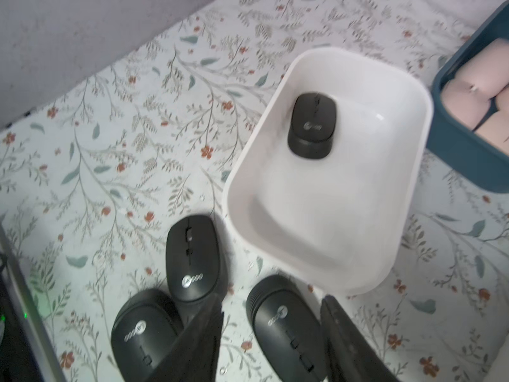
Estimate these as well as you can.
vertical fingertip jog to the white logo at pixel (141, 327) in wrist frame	4.4 inches down.
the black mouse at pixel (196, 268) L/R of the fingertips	Left.
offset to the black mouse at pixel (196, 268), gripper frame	3.0 inches left / 3.0 inches down / 3.8 inches forward.
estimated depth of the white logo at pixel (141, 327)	7.9 inches.
